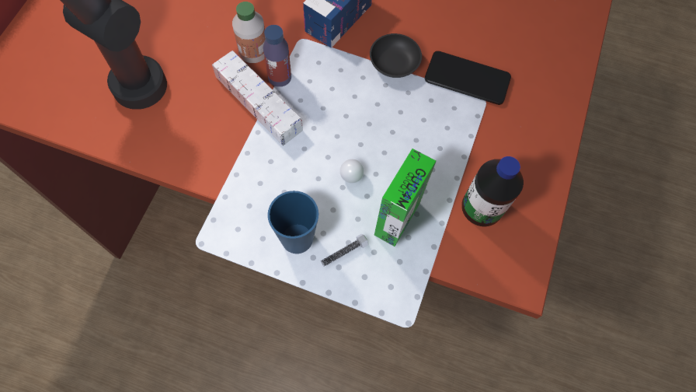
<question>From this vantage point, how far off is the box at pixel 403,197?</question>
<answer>77.2cm</answer>
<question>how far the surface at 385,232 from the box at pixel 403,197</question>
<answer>11.9cm</answer>
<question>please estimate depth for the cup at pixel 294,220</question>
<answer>90.2cm</answer>
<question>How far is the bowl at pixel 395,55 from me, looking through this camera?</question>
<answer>105.0cm</answer>
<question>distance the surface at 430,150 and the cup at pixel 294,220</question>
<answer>26.8cm</answer>
